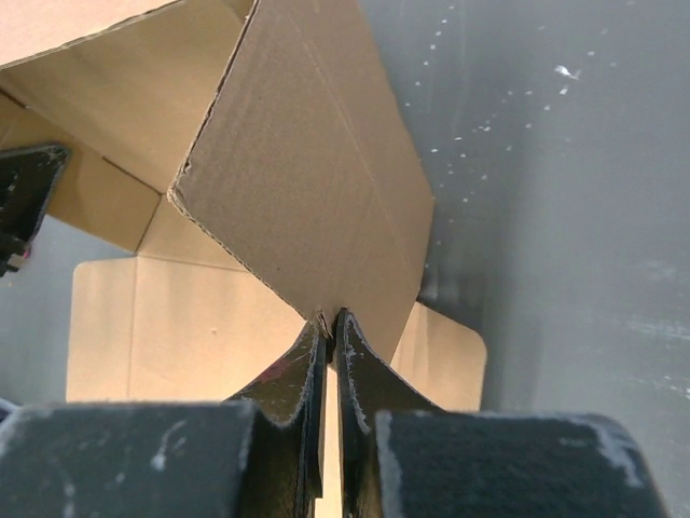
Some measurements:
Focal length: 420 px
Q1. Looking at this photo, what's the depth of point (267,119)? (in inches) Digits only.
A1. 4.3

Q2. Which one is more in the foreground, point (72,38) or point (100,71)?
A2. point (72,38)

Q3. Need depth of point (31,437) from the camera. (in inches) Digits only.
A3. 1.3

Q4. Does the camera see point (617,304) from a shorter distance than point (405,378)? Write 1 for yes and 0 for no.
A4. 1

